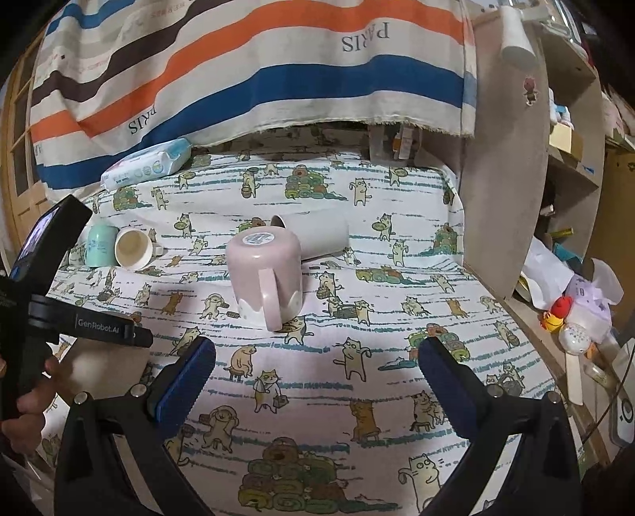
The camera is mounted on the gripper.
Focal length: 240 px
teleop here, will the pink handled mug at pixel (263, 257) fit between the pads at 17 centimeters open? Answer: Yes
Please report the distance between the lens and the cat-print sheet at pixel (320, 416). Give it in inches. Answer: 7 inches
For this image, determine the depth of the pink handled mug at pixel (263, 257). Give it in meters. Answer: 0.23 meters
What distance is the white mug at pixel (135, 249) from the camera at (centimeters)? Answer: 39 centimeters
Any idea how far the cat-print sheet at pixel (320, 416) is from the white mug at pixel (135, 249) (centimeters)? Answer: 45 centimeters
